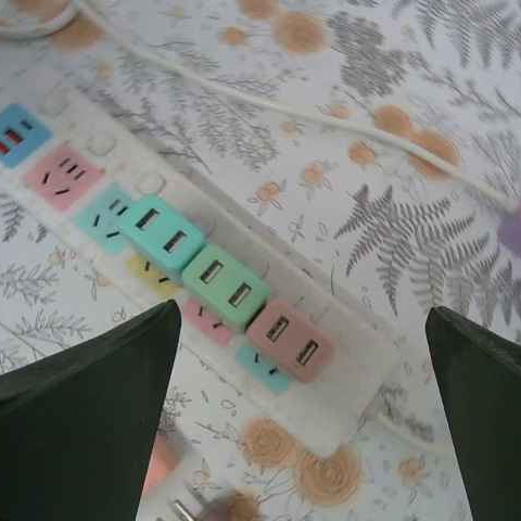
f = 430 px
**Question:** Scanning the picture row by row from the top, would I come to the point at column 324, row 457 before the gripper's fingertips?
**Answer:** Nope.

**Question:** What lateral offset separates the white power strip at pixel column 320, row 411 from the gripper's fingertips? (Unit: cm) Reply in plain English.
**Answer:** 0.9 cm to the right, approximately.

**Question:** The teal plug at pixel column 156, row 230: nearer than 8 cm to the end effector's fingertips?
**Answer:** Nope

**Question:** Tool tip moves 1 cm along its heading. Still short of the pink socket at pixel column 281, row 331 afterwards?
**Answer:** Yep

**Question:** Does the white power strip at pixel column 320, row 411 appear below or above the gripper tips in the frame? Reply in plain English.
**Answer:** In the frame, the white power strip at pixel column 320, row 411 is below the gripper tips.

